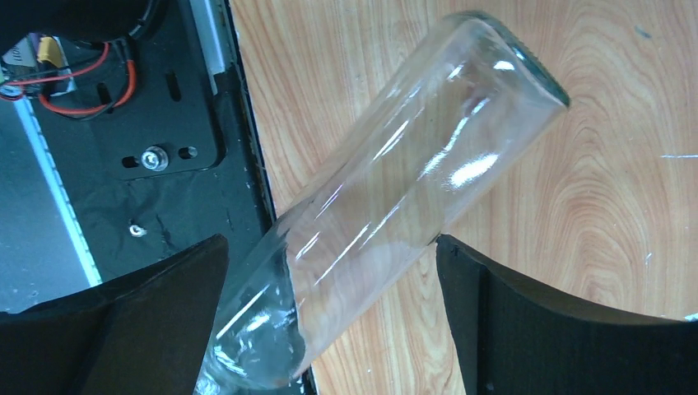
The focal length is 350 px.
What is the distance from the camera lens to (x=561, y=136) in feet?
0.572

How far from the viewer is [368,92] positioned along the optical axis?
0.179 m

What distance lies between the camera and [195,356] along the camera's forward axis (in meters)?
0.116

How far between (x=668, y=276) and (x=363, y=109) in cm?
18.8

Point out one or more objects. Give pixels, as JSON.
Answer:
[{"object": "clear glass wine bottle", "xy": [395, 189]}]

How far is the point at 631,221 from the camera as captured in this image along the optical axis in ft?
0.600

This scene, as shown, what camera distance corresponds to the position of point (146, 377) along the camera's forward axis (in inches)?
3.47

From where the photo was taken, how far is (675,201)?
6.97 inches

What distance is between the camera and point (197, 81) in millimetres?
178

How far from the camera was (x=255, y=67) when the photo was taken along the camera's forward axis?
18.2 centimetres

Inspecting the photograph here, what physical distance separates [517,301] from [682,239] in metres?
0.171

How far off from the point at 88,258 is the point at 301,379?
162 millimetres

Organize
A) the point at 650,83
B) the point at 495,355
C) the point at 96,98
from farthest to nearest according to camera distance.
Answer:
the point at 96,98 → the point at 650,83 → the point at 495,355

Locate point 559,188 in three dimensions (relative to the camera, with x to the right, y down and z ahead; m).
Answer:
(0.111, -0.004, 0.182)

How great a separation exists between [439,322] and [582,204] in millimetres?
103

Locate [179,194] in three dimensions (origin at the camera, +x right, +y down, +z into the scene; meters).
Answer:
(-0.097, 0.000, 0.206)

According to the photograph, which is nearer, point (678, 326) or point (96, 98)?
point (678, 326)

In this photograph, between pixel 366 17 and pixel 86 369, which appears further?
pixel 366 17
